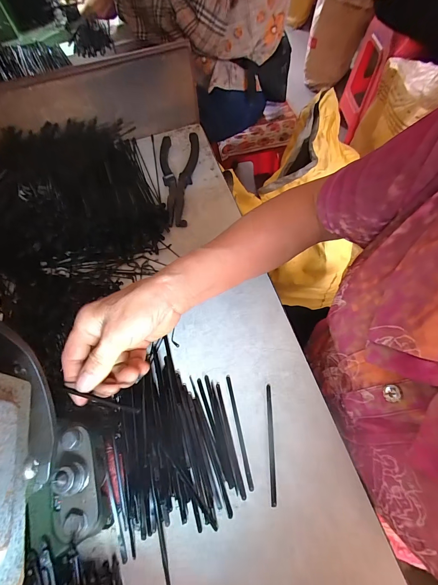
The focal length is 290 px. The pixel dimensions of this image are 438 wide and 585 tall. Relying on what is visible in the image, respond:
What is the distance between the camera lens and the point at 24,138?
0.450m

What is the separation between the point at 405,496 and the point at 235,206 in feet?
1.184

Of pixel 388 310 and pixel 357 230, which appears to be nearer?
pixel 388 310

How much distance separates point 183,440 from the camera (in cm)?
27.3

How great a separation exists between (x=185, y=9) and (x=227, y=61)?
0.188m

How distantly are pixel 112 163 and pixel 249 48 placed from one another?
1.770 feet

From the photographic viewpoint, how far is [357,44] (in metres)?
1.688

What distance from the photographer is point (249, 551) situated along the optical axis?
23.6 cm

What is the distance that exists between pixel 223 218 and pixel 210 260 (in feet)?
0.544

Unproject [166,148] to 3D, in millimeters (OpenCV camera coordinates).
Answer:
(-86, -238, 480)

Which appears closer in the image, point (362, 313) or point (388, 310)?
point (388, 310)

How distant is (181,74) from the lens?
0.465 m

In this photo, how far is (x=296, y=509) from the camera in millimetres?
247

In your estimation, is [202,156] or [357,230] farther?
[202,156]

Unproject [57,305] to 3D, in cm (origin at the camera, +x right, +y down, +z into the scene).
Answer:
(-19.1, 1.5, 34.2)

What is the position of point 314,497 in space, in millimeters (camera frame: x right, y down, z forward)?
(82, 176, 250)

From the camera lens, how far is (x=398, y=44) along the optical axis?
1120 millimetres

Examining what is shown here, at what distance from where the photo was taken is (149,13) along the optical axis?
612 mm

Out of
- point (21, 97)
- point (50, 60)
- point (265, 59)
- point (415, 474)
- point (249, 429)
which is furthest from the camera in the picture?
point (265, 59)

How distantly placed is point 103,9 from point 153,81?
35.9 centimetres

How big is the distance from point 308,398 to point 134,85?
1.645ft

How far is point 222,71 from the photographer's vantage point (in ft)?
2.543

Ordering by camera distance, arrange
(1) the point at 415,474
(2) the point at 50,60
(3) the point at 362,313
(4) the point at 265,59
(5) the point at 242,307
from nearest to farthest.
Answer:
(1) the point at 415,474, (3) the point at 362,313, (5) the point at 242,307, (2) the point at 50,60, (4) the point at 265,59
